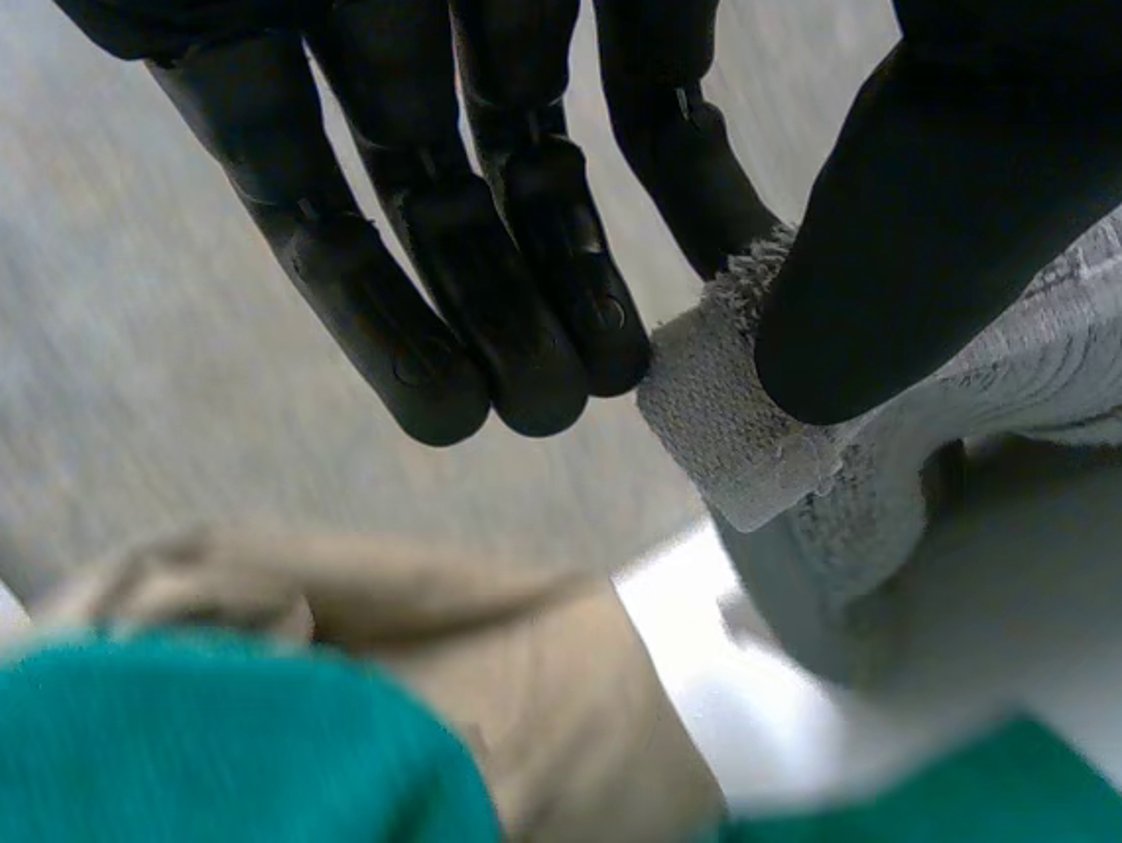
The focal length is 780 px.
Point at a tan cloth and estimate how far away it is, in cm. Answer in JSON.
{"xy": [530, 658], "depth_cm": 29.6}
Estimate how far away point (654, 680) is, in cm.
28.5
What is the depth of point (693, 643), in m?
0.429
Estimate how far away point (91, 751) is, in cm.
19.4
